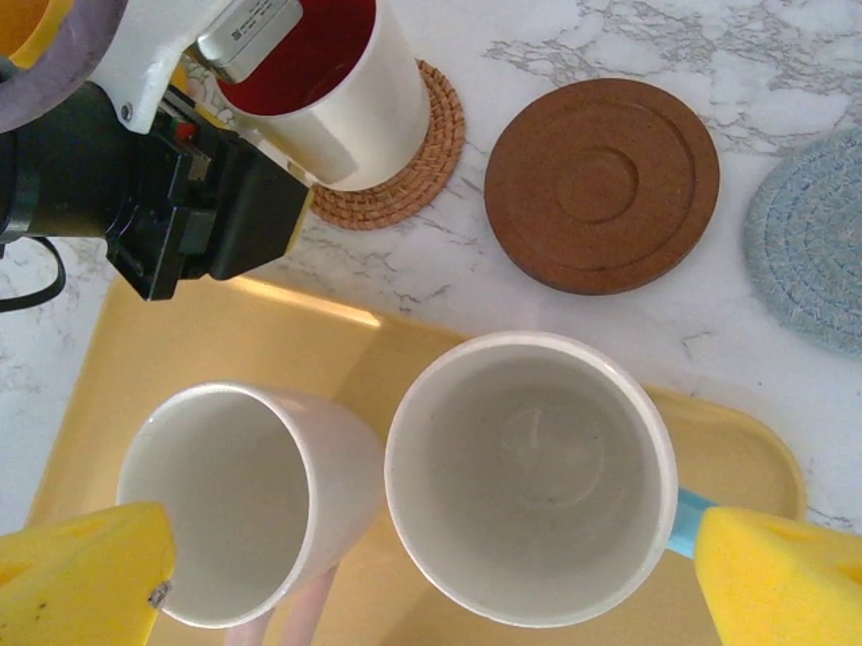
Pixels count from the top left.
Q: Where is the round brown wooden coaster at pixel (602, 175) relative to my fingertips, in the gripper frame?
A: right by 8.1 cm, then up by 3.2 cm, then forward by 19.7 cm
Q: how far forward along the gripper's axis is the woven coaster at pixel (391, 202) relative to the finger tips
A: 22.4 cm
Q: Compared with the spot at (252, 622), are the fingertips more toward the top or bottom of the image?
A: top
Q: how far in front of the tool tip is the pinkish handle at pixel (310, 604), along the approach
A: 8.1 cm
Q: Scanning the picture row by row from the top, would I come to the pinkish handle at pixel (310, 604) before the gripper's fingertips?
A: no
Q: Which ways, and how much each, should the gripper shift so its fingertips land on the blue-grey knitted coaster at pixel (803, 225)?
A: right by 16.2 cm, then up by 1.6 cm, then forward by 16.1 cm
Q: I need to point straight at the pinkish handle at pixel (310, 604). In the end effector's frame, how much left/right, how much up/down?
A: left by 5.2 cm, then down by 12.5 cm
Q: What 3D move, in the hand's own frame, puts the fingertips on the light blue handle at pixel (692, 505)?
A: right by 7.4 cm, then down by 3.7 cm, then forward by 4.7 cm
